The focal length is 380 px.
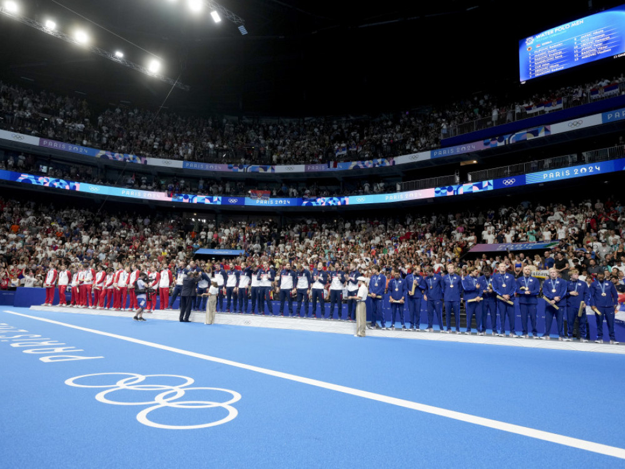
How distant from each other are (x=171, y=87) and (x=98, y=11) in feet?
28.9

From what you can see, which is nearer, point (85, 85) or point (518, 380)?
point (518, 380)

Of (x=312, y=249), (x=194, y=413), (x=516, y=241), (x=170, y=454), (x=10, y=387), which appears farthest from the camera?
(x=312, y=249)

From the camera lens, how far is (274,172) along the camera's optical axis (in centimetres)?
3316

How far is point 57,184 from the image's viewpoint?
29.4 m

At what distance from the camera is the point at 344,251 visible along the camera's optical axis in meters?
24.0

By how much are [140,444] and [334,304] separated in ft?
36.9

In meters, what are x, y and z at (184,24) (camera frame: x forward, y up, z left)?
(28.19, 15.58, 9.51)

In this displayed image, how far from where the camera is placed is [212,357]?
263 inches

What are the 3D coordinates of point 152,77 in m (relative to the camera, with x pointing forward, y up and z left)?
(29.91, 12.35, 12.55)

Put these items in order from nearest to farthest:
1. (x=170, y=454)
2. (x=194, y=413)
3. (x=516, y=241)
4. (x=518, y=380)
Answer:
(x=170, y=454)
(x=194, y=413)
(x=518, y=380)
(x=516, y=241)

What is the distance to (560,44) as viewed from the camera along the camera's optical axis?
78.3 feet

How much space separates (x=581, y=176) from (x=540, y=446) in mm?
22991

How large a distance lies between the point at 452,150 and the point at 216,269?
18906 millimetres

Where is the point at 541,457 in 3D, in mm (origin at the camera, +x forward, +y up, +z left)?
(2857, -1673, -1720)

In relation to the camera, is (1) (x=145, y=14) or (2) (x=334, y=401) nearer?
(2) (x=334, y=401)

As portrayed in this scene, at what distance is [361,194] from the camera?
30594mm

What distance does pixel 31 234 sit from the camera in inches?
1051

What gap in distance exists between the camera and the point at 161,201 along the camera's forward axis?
33.7 m

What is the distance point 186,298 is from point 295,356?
7735 mm

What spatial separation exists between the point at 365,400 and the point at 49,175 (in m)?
33.4

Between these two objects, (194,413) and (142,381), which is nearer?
(194,413)

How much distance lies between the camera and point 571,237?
709 inches
